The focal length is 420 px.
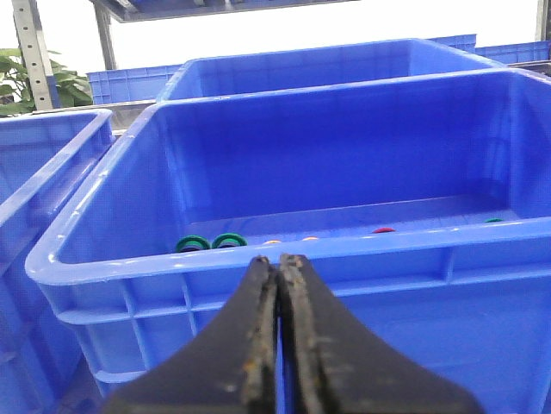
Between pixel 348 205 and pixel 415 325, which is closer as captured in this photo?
pixel 415 325

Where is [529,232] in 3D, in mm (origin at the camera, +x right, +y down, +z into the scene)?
(121, 21, 205)

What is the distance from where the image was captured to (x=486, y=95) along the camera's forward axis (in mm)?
493

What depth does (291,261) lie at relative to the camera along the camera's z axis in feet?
0.365

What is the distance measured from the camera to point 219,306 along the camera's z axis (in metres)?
0.216

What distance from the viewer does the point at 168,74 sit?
1.426m

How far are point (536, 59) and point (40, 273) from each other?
2.205m

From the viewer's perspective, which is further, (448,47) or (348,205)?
(448,47)

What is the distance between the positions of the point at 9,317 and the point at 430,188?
1.525ft

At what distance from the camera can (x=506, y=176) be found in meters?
0.512

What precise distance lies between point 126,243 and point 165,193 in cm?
13.9

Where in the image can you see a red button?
(383, 230)

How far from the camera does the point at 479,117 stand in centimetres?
50.5

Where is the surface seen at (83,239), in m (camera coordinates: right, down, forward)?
(-0.117, 0.031, 0.257)

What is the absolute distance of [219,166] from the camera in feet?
1.686

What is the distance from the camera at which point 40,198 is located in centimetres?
30.7

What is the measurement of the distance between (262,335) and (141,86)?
4.924ft

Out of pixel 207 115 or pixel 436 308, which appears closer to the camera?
pixel 436 308
